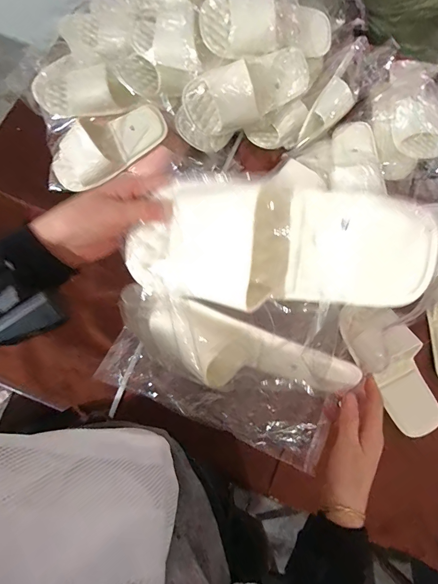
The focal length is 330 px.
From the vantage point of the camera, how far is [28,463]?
8.31 inches

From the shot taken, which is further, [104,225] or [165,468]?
[104,225]

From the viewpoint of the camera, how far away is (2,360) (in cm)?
59.3

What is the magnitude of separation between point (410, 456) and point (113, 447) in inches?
20.28

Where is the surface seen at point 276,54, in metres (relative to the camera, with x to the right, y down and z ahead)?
(0.106, -0.435, 0.614)

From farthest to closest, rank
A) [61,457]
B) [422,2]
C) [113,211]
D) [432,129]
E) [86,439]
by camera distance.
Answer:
[422,2]
[432,129]
[113,211]
[86,439]
[61,457]

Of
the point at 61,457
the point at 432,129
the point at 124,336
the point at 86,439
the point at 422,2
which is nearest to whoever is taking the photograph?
the point at 61,457

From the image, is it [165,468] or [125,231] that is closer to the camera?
[165,468]

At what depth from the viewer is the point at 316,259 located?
0.289 m

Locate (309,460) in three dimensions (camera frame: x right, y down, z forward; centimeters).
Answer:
(14.6, 27.0, 52.5)

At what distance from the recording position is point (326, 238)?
283 millimetres

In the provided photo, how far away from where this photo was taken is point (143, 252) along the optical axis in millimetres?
331

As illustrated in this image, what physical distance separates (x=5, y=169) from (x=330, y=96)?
68.5cm

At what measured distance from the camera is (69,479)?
217 mm

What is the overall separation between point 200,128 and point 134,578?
0.642m

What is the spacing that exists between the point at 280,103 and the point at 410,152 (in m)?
0.269

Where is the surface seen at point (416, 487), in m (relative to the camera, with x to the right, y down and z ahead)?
(0.314, 0.311, 0.514)

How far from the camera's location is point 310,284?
0.294 m

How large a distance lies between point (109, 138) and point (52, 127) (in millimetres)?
97

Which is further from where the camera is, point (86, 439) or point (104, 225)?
point (104, 225)

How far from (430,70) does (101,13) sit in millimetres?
663

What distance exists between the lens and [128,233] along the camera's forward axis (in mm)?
323

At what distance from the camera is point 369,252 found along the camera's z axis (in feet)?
0.909
